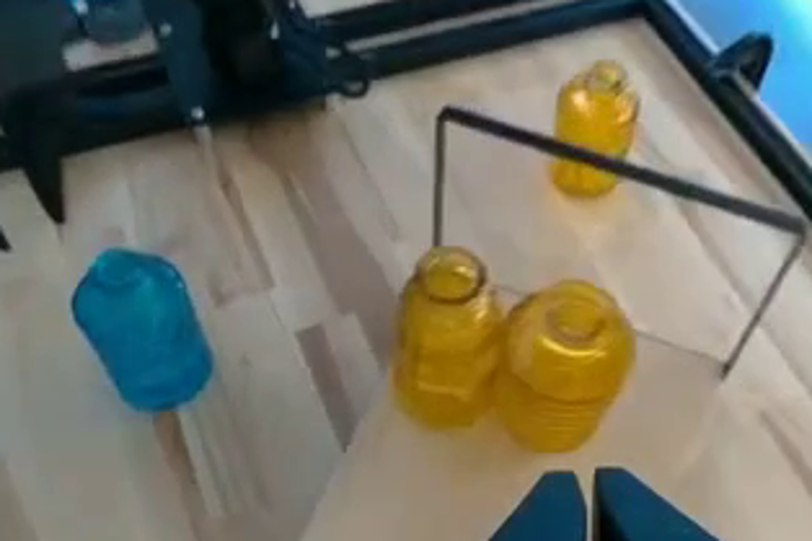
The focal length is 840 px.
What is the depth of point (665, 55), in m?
0.769
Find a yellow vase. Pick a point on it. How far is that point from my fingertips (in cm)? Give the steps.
Where the fingertips would meet: at (589, 501), depth: about 10.9 cm
Yellow vase: at (570, 342), depth: about 42.3 cm
Forward = object depth - fingertip depth = 42.3 - 10.9 = 31.4 cm
Right of the fingertips: about 2.1 cm
Down from the fingertips: about -2.6 cm
Straight-line distance = sqrt(forward^2 + right^2 + down^2) = sqrt(31.4^2 + 2.1^2 + (-2.6)^2) = 31.6 cm
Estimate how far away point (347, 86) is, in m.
0.702
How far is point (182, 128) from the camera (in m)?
0.674
